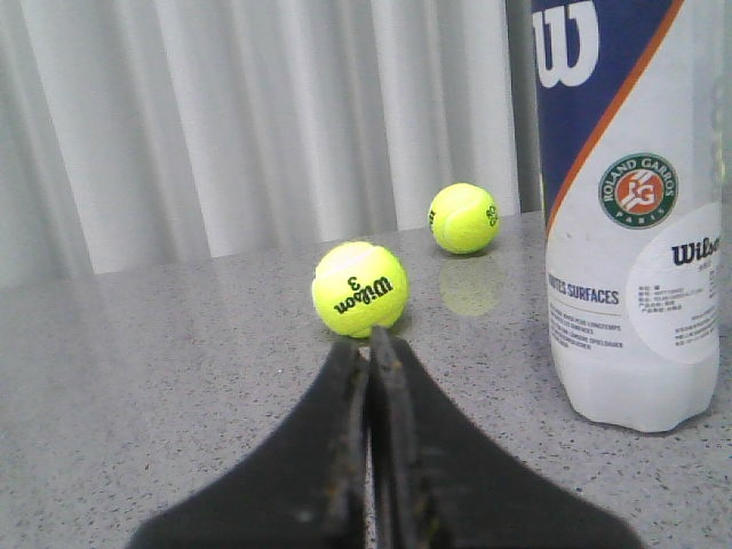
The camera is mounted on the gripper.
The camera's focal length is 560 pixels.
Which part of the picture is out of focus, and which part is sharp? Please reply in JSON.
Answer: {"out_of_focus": "dark gripper fingers in the foreground", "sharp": "balls and container"}
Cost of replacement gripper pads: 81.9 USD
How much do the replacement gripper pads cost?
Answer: 81.9 USD
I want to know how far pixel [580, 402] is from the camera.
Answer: Roughly 10.7 inches.
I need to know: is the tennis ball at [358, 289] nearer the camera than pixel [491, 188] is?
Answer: Yes
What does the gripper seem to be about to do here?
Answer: It seems to be reaching toward the nearer ball, perhaps to pick it up.
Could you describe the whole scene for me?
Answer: Two bright yellow-green tennis balls sit on a speckled grey surface, with a Wilson container bearing a Roland Garros logo standing to the right. A pale, vertically ribbed backdrop runs behind them. Dark, blurry gripper fingers reach in from the bottom of the view.
